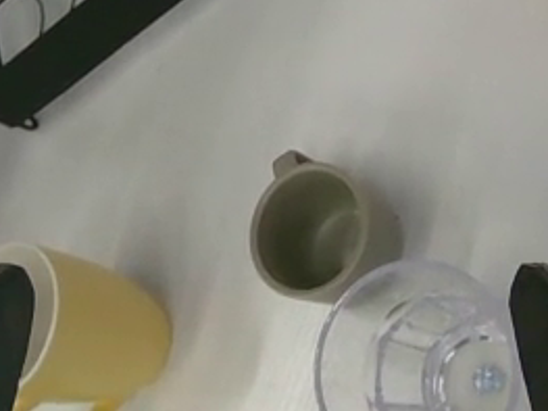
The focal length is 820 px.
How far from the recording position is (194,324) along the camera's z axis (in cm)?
48.4

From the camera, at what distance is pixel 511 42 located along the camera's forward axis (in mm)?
416

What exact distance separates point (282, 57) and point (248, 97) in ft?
0.105

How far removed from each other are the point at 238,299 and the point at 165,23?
207 millimetres

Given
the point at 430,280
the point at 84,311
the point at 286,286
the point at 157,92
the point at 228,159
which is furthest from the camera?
the point at 157,92

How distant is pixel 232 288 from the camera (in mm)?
475

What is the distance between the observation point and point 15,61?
0.524 m

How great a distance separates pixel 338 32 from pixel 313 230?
0.124 m

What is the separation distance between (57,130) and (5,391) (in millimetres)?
479

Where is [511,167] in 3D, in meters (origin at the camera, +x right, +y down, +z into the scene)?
(0.117, -0.019, 0.400)

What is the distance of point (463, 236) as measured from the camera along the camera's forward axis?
406 millimetres

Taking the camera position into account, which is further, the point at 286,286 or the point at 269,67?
the point at 269,67

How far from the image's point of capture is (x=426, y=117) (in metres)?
0.433

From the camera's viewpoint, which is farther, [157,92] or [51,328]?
[157,92]

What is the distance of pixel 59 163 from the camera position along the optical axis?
1.918 ft

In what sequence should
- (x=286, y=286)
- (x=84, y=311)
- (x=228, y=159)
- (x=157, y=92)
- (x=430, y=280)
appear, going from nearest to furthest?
(x=430, y=280)
(x=286, y=286)
(x=84, y=311)
(x=228, y=159)
(x=157, y=92)

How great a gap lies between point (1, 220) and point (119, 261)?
12.9cm

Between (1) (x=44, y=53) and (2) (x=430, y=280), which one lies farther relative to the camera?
(1) (x=44, y=53)

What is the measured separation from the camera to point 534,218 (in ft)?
1.276

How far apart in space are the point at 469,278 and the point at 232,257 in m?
0.196

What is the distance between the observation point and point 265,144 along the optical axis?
48.7 centimetres

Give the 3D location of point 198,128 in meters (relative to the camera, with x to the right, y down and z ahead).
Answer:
(-0.048, -0.049, 0.520)

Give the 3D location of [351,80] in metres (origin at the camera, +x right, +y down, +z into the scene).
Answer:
(0.044, -0.072, 0.466)
